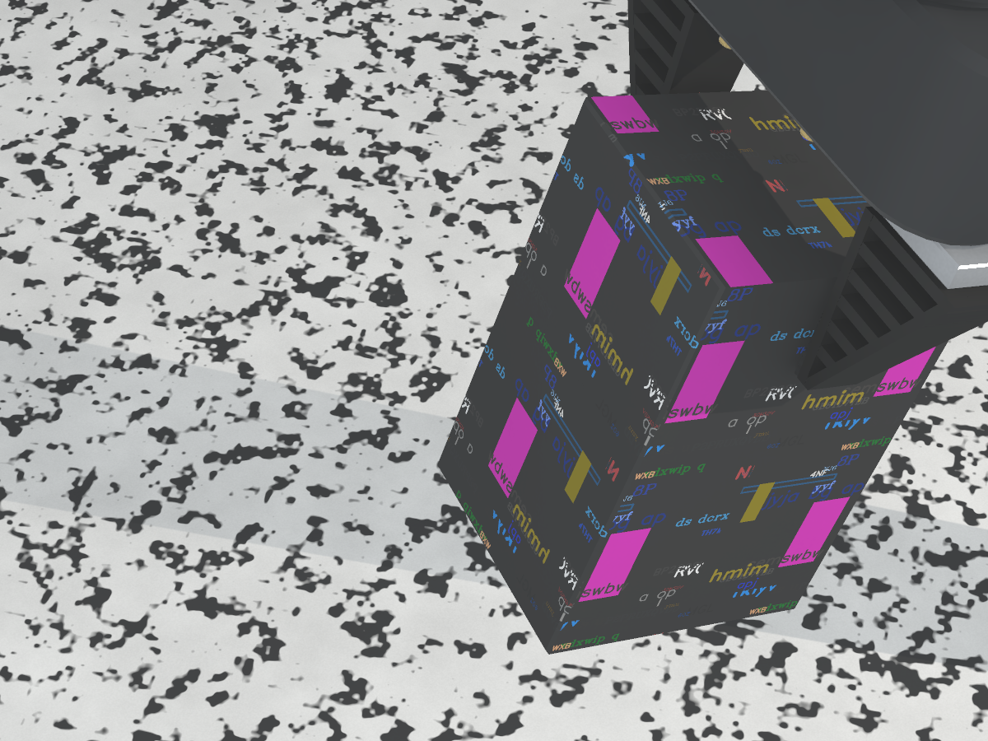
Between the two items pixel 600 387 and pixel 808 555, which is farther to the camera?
pixel 808 555

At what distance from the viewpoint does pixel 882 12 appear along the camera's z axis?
45.3cm

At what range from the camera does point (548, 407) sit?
538mm

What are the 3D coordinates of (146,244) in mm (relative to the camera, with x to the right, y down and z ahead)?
(-168, -61, 1112)

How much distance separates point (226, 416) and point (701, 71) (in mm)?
526

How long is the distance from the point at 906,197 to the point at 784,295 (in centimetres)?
4.1

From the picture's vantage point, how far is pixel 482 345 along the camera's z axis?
106.1 centimetres

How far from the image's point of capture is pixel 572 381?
528 mm

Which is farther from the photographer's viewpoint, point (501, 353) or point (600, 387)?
point (501, 353)

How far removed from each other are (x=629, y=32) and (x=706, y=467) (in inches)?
4.18

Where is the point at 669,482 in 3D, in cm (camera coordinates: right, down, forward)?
(4.0, 2.5, 51.9)

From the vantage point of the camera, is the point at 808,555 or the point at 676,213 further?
the point at 808,555

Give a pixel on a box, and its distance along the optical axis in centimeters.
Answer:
(671, 377), 49.4 centimeters

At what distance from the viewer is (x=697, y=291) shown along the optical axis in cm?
48.3

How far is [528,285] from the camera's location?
54.0 cm

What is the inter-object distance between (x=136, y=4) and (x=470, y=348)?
1.097ft

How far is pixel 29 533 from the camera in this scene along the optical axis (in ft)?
3.186

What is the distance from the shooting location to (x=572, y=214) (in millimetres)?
521
